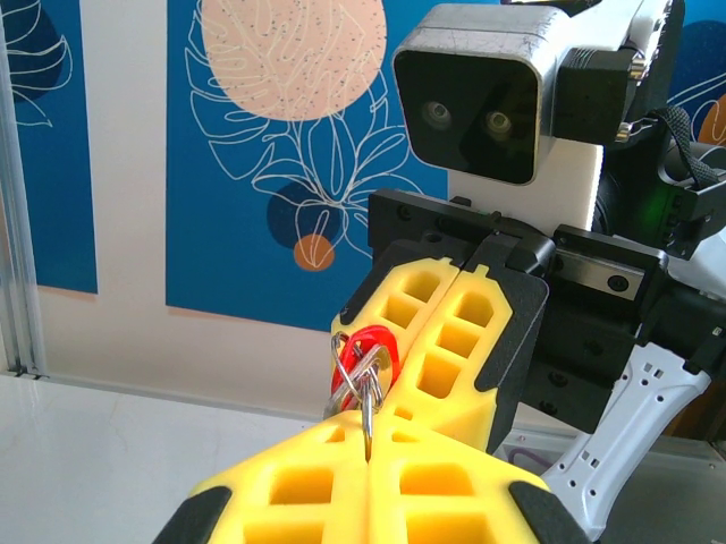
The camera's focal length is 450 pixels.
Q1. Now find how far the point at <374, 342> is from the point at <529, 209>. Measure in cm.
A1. about 8.4 cm

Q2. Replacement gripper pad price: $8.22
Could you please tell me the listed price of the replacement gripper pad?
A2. $8.22

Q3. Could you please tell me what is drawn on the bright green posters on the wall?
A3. The posters are blue, with plant line drawings and round shapes.

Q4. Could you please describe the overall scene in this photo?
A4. Two pairs of yellow robot gripper fingers meet near the middle of the view, with a small red and metallic item held between them. Another robot arm with a silver and black camera unit is on the right, above a pale surface. Blue posters with plant line drawings and round shapes hang on the light wall behind.

